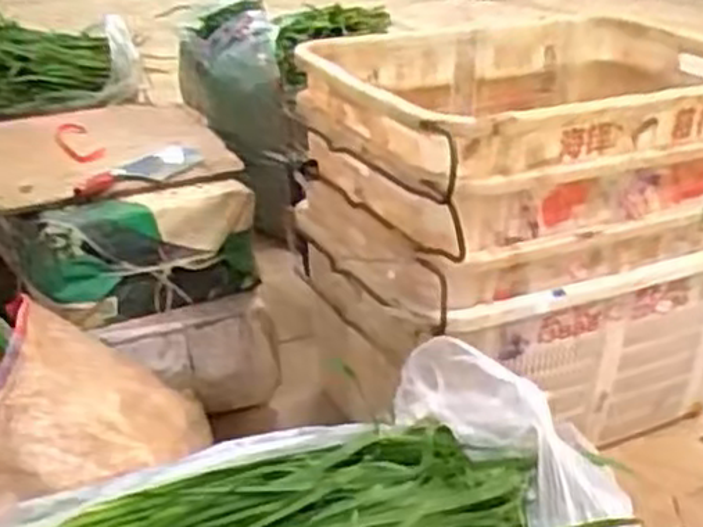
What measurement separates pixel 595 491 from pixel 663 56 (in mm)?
1151

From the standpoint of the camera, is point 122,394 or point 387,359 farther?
point 387,359

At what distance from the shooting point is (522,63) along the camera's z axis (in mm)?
1728

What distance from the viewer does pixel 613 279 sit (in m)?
1.407

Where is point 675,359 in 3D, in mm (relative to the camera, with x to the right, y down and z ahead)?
(523, 156, 1576)

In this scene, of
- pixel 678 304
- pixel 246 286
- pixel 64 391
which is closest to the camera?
pixel 64 391

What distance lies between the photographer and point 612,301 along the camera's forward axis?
143.6 centimetres

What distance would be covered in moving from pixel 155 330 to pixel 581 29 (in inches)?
35.88

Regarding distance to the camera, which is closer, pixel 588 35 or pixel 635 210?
pixel 635 210

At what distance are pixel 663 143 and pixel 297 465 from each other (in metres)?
0.765

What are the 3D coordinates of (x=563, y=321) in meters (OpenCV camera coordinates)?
(0.307, 0.083, 1.410)

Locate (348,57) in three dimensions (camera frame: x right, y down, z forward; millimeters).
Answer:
(-5, -369, 1731)

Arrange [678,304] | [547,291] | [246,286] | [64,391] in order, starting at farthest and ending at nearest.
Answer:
1. [246,286]
2. [678,304]
3. [547,291]
4. [64,391]

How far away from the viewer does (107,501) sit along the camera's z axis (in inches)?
32.94

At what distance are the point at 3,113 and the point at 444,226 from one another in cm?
127.8

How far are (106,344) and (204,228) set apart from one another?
250 mm

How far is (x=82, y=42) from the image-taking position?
2293 mm

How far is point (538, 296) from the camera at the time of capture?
4.437 ft

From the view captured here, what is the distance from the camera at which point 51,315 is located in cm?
150.5

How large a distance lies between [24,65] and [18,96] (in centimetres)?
8.4

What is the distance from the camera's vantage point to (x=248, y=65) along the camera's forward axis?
7.439 feet

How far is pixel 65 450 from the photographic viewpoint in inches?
47.23

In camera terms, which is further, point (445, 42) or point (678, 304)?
point (445, 42)
